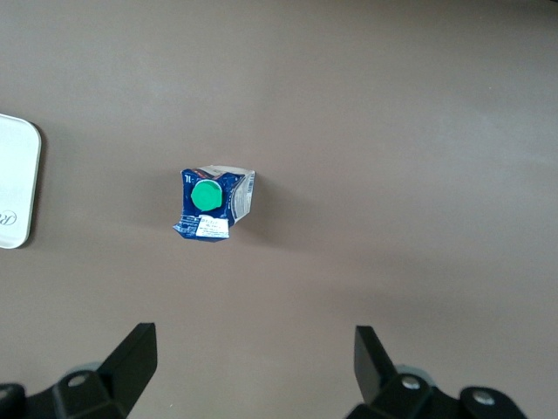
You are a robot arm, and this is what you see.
need width of the green cap
Use centimetres. 3.4 centimeters or so.
